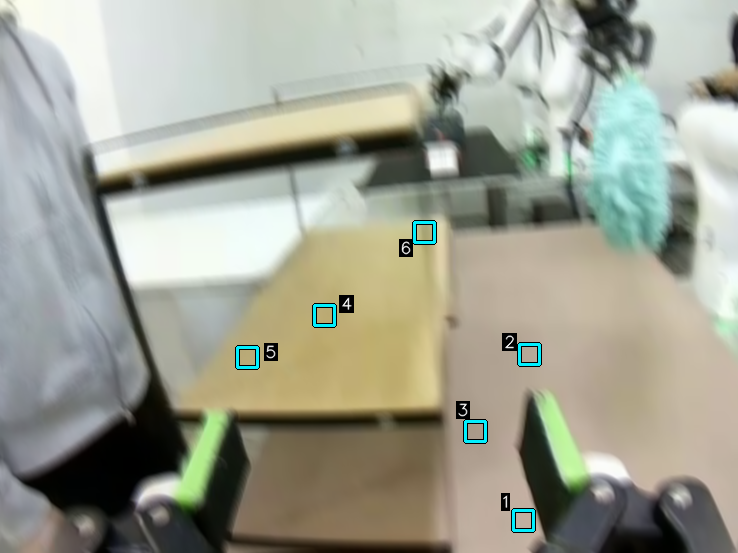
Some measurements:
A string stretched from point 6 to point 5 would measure thirty centimetres.
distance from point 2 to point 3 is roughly sixteen centimetres
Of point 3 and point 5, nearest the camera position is point 5.
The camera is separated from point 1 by forty-one centimetres.
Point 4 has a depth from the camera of forty-seven centimetres.
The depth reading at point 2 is sixty-four centimetres.
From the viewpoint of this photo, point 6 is sixty-three centimetres away.
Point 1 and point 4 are twenty-six centimetres apart.
